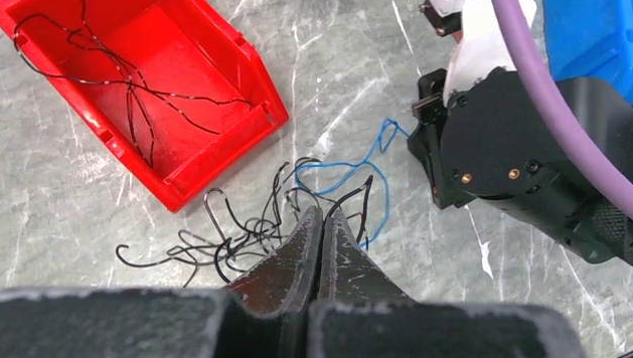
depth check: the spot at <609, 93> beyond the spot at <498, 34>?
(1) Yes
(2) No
2
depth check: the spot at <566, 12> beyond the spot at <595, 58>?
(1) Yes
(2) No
1
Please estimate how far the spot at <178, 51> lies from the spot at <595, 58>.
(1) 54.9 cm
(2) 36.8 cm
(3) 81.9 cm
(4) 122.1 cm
2
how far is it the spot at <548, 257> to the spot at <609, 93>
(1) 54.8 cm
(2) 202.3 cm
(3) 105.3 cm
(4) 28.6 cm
4
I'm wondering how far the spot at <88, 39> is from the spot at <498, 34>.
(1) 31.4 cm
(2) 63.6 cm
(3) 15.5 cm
1
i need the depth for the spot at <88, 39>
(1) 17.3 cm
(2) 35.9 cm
2
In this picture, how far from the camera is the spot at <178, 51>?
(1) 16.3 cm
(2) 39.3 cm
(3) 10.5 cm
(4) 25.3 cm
2
